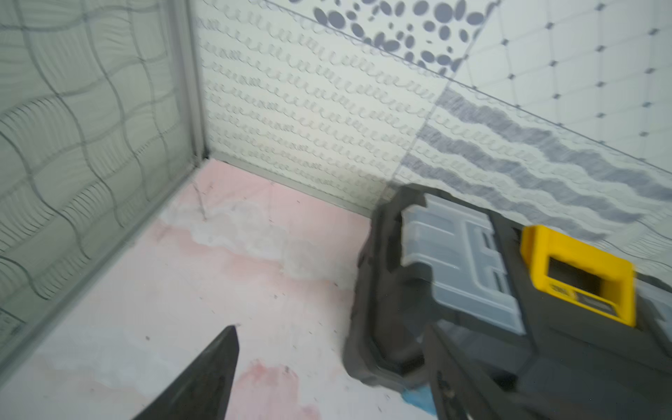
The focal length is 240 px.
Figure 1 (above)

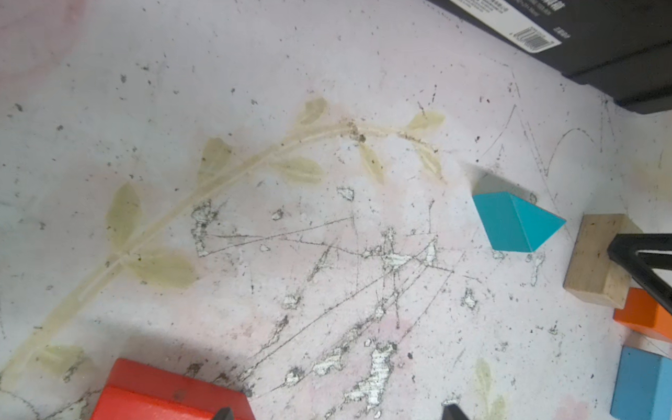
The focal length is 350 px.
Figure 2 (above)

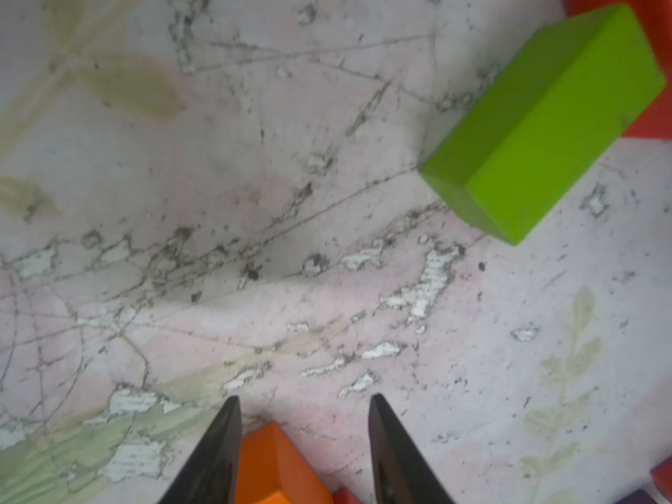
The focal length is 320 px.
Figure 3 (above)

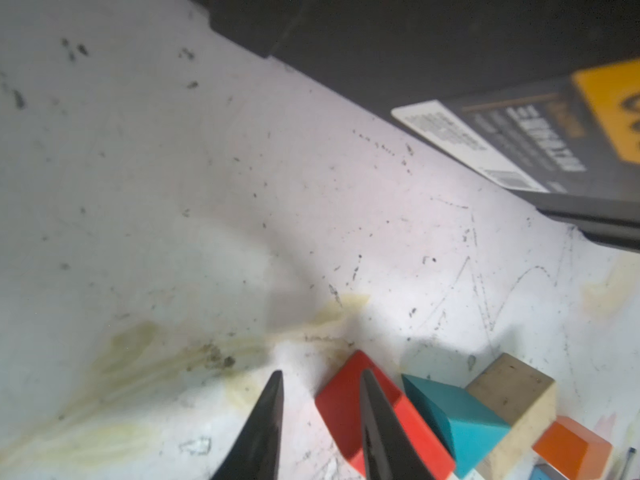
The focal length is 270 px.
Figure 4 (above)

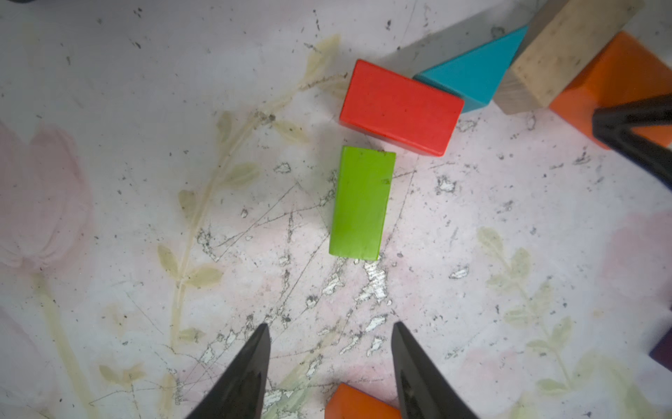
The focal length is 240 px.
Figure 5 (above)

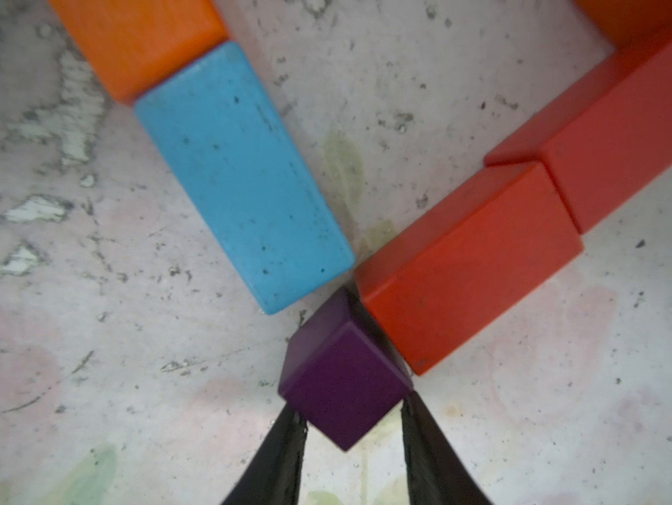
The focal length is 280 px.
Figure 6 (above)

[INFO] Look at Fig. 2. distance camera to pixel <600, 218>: 273 mm.
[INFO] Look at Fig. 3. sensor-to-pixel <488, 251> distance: 142 mm.
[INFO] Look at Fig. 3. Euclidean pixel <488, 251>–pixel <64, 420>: 186 mm.
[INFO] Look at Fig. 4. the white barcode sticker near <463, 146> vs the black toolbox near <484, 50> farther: The white barcode sticker.
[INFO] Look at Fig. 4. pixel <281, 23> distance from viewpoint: 62 mm.
